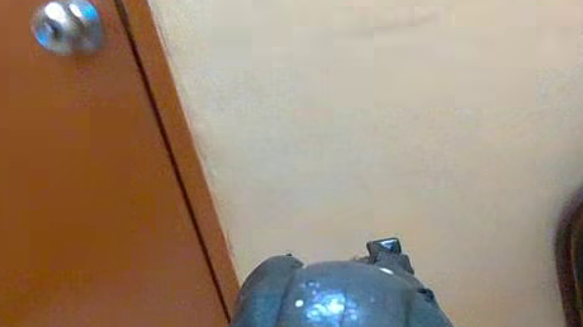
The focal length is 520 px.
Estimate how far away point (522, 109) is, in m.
0.558
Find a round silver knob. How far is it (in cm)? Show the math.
Position in the image: (67, 24)
Edge pixels: (33, 34), (98, 19)
Span in pixels = sqrt((98 - 33)**2 + (34 - 19)**2) = 67 px
Real span ~ 7.3 cm
Depth = focal length * real span / span in pixels = 520 * 7.3 / 67 = 56.7 cm
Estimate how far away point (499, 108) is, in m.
0.560
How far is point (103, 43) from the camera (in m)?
0.574
